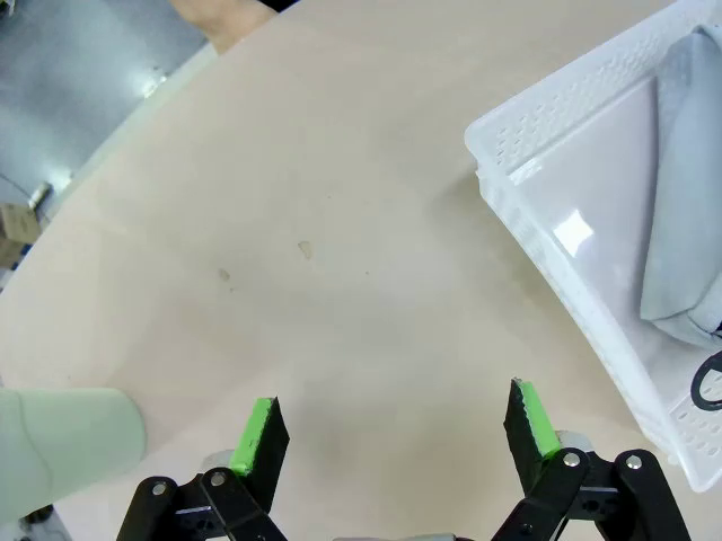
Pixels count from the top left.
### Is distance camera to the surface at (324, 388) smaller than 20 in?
Yes.

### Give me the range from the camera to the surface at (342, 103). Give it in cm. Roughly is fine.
27

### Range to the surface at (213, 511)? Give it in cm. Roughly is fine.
9

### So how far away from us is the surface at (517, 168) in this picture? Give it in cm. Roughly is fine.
24

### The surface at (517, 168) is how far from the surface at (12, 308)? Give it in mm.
486

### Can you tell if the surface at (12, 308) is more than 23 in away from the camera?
No.

